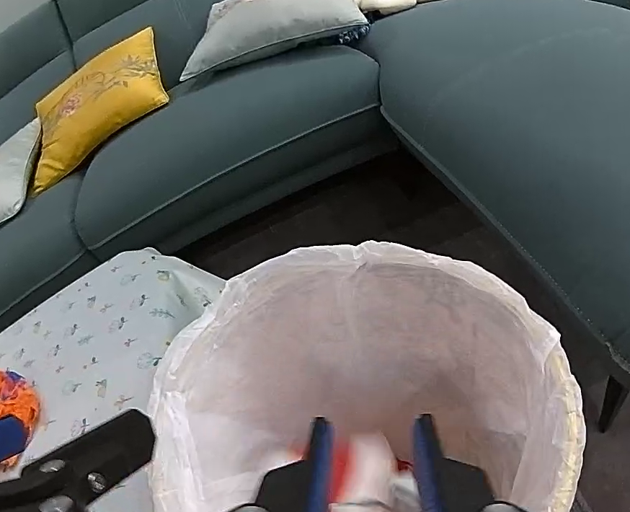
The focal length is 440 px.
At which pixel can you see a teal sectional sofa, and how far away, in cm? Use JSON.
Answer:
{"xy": [584, 140], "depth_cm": 43.3}

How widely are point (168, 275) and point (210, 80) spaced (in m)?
0.709

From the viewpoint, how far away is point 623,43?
0.567 m

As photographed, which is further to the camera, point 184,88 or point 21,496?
point 184,88

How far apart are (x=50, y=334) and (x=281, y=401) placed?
287 millimetres

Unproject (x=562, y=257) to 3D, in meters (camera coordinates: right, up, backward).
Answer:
(0.257, 0.006, -0.418)

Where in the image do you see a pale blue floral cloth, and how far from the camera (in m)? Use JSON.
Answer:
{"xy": [94, 313], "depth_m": 0.427}

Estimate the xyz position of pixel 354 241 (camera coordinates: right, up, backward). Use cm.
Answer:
(9.2, 3.4, -106.0)

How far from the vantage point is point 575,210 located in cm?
40.6

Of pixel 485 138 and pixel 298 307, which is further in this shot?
pixel 485 138

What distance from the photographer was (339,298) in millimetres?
324

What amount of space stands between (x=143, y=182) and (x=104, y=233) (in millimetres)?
133

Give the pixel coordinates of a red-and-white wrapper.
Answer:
(360, 486)

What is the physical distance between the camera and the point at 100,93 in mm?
975

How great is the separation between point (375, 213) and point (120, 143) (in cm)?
64.1

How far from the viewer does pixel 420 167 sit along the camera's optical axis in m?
1.187

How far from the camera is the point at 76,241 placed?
858 mm

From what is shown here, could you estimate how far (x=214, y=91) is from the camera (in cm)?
92.2

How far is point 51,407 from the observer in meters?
0.348

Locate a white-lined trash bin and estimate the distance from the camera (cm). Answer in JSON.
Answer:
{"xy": [540, 356], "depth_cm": 21.0}

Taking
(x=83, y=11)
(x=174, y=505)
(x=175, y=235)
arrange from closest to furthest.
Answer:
1. (x=174, y=505)
2. (x=175, y=235)
3. (x=83, y=11)
